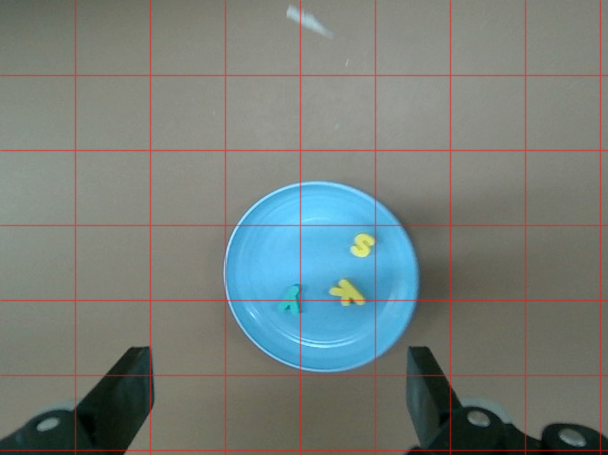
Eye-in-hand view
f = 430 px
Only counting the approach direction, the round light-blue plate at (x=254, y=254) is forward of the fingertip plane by 290 millimeters.
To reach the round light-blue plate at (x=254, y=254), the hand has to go left.
